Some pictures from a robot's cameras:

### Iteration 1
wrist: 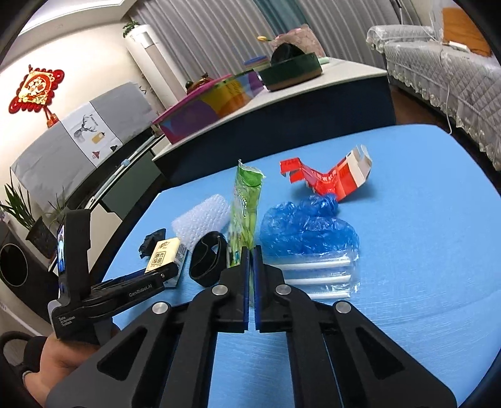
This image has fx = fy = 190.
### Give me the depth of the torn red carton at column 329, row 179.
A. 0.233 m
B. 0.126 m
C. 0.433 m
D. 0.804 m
A.


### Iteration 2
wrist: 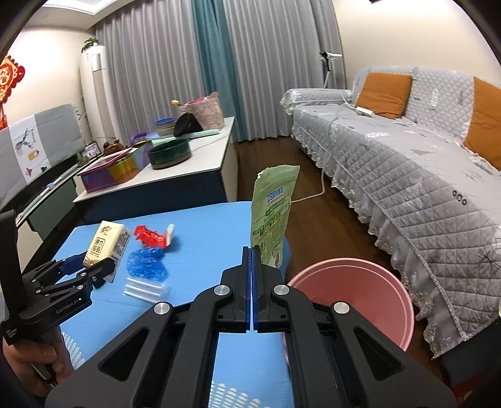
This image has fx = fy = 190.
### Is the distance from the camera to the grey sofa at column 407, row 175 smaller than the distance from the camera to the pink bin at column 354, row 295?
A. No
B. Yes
A.

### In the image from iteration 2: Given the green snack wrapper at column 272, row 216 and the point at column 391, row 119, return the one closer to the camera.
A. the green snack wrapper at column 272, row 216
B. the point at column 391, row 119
A.

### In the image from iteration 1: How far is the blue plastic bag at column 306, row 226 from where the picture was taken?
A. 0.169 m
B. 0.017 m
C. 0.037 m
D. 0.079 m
A.


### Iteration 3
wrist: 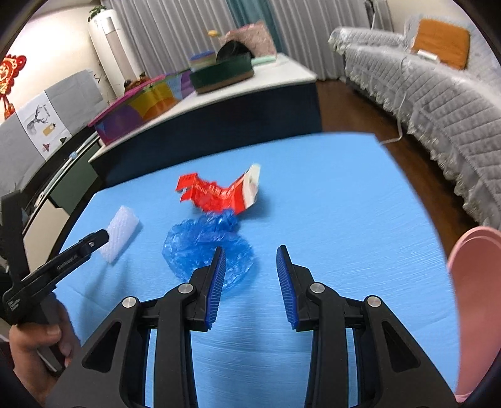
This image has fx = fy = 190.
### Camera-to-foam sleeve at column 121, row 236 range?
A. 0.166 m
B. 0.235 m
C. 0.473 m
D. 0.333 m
B.

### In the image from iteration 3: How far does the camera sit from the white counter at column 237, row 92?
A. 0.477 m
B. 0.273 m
B.

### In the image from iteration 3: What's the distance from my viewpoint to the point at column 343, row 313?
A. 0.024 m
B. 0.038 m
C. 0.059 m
C.


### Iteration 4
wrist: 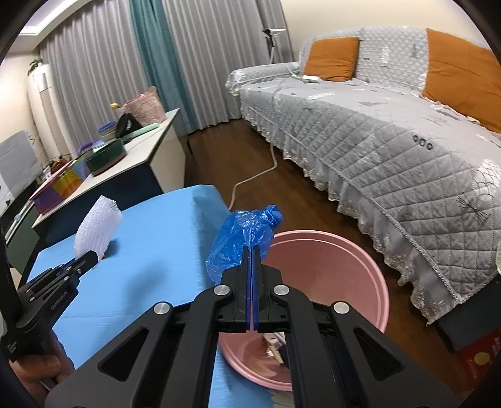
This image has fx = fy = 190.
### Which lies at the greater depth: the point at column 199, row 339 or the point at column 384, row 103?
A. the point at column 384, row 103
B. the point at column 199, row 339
A.

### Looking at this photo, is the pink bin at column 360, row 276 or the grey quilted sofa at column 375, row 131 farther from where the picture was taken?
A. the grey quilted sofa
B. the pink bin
A.


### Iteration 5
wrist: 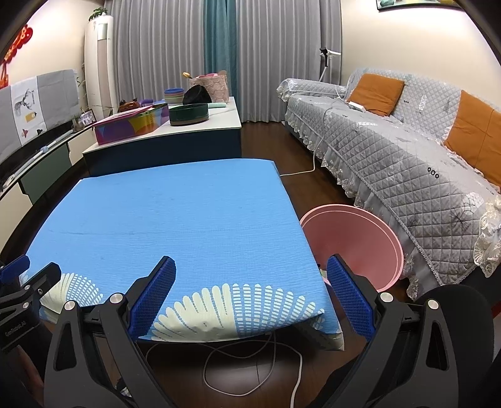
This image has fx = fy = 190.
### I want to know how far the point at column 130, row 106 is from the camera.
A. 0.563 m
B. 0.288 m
A.

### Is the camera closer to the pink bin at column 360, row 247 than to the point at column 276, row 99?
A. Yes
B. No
A.

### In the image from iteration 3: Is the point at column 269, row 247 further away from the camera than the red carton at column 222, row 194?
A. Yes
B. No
B.

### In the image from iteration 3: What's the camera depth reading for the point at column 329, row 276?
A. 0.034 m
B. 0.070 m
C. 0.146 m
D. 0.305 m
C.

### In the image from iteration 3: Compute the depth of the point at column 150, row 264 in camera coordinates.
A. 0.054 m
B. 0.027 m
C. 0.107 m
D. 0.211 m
D.

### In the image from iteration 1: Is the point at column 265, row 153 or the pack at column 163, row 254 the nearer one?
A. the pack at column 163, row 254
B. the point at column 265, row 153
A.

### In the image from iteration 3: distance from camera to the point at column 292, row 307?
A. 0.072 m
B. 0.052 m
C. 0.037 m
A.

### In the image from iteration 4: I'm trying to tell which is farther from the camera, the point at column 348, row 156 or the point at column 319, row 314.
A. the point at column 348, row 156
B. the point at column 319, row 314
A.

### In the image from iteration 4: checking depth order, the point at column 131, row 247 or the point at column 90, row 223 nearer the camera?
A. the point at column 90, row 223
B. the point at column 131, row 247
A.

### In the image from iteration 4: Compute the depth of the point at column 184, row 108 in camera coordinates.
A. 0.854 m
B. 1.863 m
B.

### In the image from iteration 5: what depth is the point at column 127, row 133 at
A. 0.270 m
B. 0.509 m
B.

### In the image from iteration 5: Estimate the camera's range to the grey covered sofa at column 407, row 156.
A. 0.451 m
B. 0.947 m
A.

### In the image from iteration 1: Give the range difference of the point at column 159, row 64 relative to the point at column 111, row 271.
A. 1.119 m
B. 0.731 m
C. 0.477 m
A.

